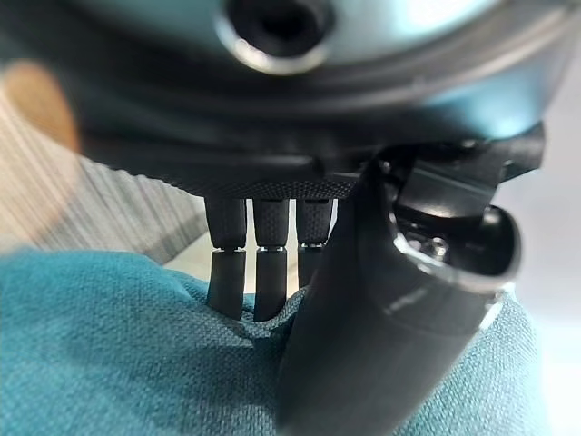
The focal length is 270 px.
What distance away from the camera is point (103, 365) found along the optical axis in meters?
0.08

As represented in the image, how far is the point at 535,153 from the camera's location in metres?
0.06

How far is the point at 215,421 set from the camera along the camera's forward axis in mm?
77

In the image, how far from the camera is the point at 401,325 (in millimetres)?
61

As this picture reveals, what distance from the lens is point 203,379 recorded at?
82 millimetres

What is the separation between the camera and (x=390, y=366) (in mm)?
66

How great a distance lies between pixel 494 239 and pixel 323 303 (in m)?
0.04

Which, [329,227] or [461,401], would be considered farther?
[329,227]

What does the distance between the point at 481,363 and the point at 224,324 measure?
0.09 m

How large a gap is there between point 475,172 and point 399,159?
1.6cm

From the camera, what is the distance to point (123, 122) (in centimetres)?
5.3

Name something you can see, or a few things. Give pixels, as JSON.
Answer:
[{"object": "cloth", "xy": [110, 363]}]

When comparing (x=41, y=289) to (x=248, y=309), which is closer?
(x=41, y=289)

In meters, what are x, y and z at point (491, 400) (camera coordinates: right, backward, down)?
(0.060, -0.088, 0.055)

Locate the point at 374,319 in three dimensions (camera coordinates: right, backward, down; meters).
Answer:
(0.016, -0.063, 0.021)

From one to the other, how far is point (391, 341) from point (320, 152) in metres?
0.05

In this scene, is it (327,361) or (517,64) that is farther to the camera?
(327,361)

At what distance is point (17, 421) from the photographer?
67 millimetres
